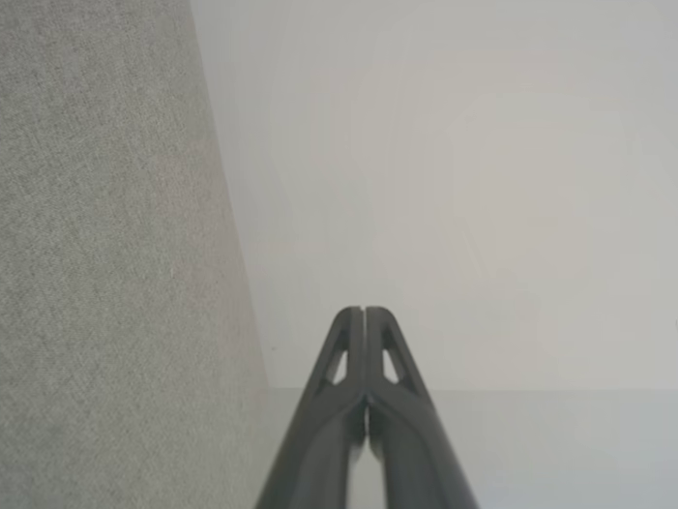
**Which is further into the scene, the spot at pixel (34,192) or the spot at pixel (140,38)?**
The spot at pixel (140,38).

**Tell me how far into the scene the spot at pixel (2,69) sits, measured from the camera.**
16.5 cm.

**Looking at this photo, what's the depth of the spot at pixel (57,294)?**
19.0 cm.

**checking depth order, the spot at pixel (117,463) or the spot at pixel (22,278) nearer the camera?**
The spot at pixel (22,278).

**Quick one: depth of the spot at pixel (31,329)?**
17.7 cm.

